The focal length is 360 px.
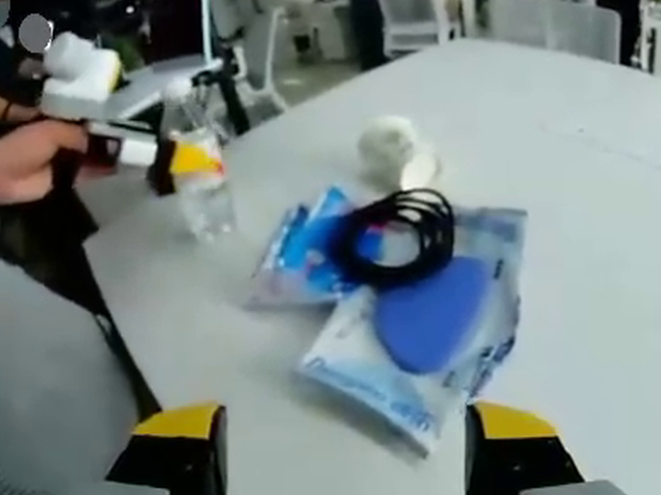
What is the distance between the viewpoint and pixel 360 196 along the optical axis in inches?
15.59

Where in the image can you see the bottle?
(205,198)

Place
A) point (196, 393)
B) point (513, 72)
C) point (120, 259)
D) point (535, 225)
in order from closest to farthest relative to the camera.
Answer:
point (196, 393) < point (535, 225) < point (120, 259) < point (513, 72)

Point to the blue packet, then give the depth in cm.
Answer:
(304, 244), 31.2 cm

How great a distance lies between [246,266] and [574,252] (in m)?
0.31

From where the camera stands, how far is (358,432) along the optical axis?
0.20 metres

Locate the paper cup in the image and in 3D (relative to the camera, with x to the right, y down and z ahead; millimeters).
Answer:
(392, 155), at (64, -95, 361)

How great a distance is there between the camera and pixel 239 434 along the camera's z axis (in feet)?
0.71

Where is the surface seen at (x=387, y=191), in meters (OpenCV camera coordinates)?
(0.063, -0.063, 0.394)

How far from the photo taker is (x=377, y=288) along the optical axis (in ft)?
0.91

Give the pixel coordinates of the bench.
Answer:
[658, 274]

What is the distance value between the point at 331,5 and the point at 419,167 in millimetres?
4055

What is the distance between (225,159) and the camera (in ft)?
1.85

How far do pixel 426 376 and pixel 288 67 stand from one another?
4676 millimetres

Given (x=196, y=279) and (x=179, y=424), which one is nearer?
(x=179, y=424)

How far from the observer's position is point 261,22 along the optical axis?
1424 millimetres

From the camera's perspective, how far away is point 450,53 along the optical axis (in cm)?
83.5

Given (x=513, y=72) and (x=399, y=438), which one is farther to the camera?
(x=513, y=72)

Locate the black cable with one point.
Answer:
(396, 237)

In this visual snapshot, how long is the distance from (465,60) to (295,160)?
57.5cm

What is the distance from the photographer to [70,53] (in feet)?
0.68

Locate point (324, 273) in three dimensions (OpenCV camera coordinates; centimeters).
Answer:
(-0.5, 2.1, 29.4)
